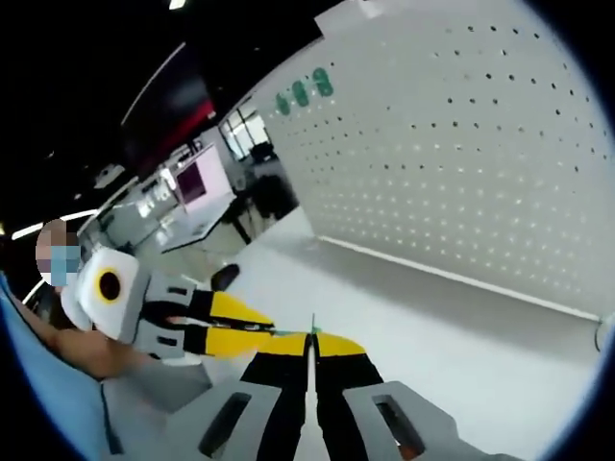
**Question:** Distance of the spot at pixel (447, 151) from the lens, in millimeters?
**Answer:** Approximately 173 mm

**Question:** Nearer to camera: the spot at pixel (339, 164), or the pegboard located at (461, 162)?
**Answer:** The pegboard located at (461, 162)

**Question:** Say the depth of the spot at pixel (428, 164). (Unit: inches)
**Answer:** Approximately 8.0 in

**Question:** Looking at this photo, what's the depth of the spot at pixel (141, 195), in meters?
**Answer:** Approximately 3.875 m

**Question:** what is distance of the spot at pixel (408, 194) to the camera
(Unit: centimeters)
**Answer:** Approximately 25.0 cm

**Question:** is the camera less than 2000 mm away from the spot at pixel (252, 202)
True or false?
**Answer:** False

